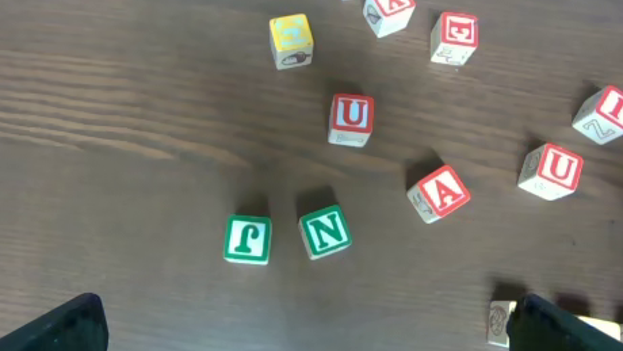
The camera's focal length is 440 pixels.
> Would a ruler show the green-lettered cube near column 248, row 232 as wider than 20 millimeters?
yes
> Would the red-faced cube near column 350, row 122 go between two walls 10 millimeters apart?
no
